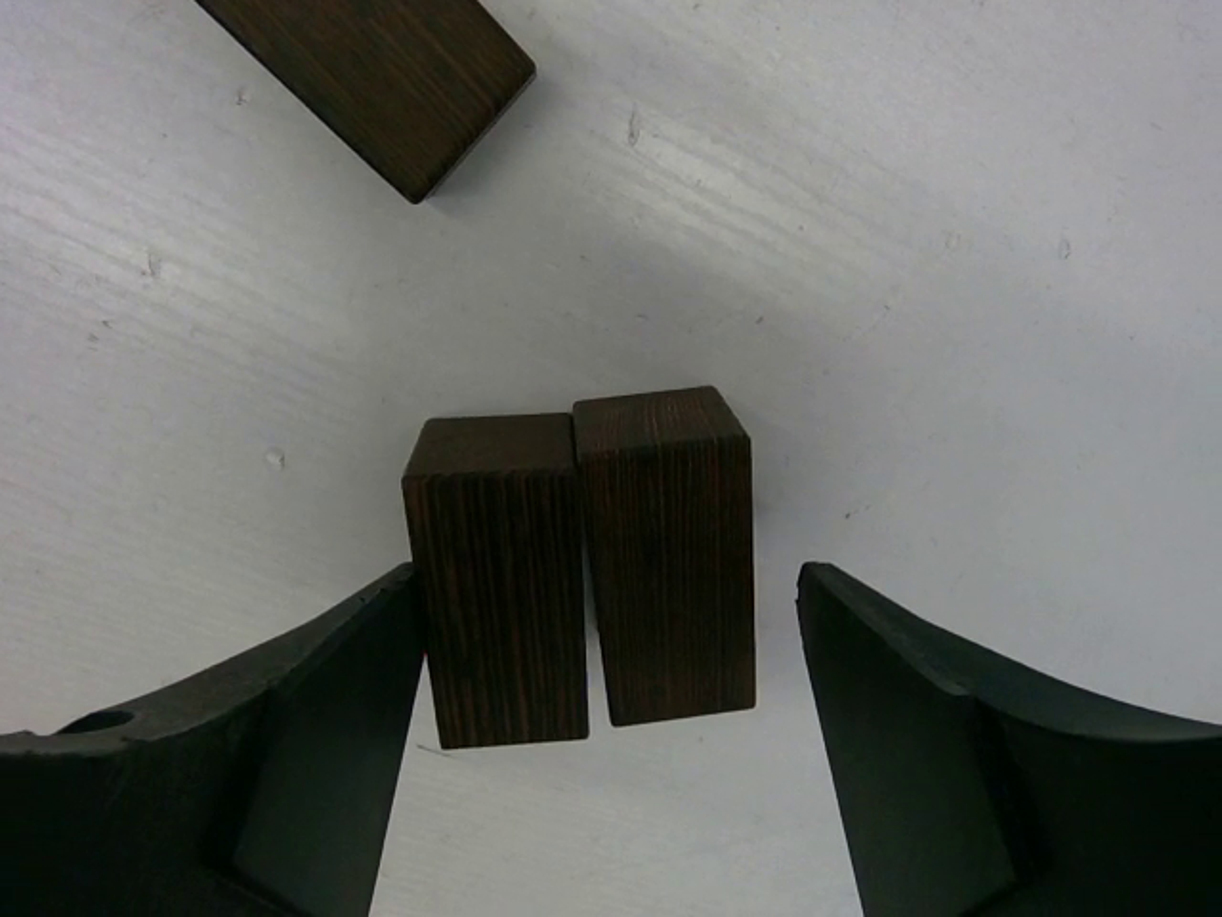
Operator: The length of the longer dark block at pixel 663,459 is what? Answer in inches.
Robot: about 2.5 in
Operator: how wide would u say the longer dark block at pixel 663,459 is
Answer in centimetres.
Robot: about 2.9 cm
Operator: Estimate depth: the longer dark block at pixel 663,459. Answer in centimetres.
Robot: about 12.6 cm
